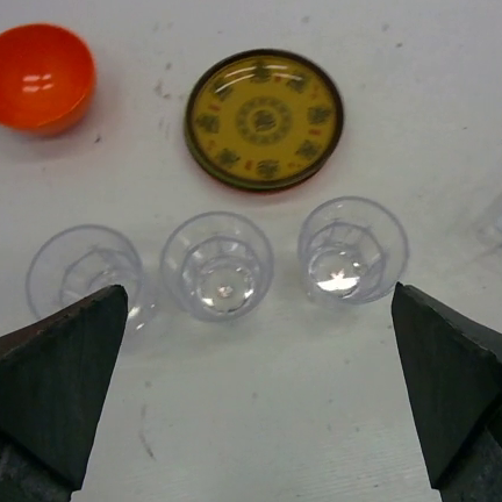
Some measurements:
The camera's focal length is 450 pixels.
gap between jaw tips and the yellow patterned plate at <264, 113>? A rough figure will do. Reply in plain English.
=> That's about 336 mm.
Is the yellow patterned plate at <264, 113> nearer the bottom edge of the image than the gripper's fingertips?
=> No.
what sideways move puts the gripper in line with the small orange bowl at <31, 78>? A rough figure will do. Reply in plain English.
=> For the small orange bowl at <31, 78>: 232 mm left.
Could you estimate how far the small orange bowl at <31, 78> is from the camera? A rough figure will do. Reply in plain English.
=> Depth: 438 mm.
